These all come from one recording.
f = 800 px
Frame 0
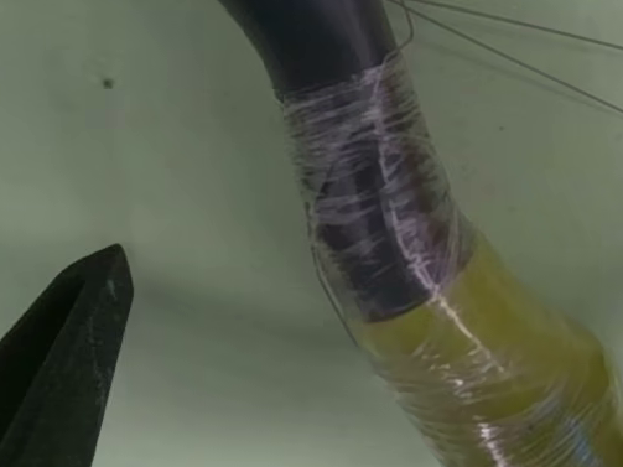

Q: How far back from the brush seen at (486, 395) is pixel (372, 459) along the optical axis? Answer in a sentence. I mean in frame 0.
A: The depth of pixel (372, 459) minus the depth of the brush seen at (486, 395) comes out to 3.7 centimeters.
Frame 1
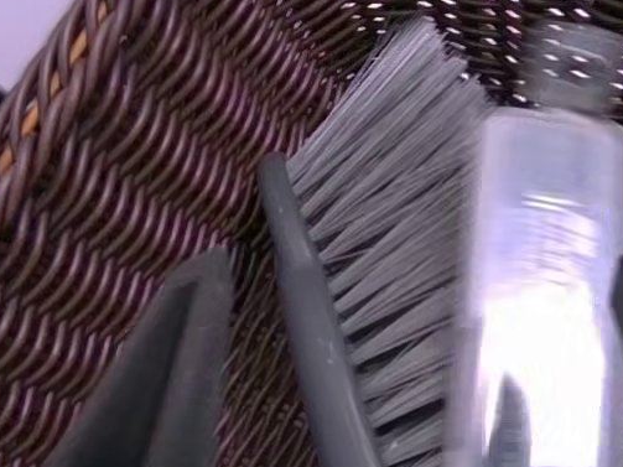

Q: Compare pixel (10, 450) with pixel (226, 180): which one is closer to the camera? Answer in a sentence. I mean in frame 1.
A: Out of pixel (10, 450) and pixel (226, 180), closest to the camera is pixel (10, 450).
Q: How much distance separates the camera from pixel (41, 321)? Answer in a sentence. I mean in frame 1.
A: The distance from the camera to pixel (41, 321) is 20.4 centimeters.
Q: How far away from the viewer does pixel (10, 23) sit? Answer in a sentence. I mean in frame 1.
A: In camera coordinates, pixel (10, 23) has a depth of 18.8 centimeters.
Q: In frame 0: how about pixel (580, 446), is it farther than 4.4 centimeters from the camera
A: Yes.
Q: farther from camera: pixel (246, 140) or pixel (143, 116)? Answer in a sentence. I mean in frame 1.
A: Between pixel (246, 140) and pixel (143, 116), the object deeper in the scene is pixel (246, 140).
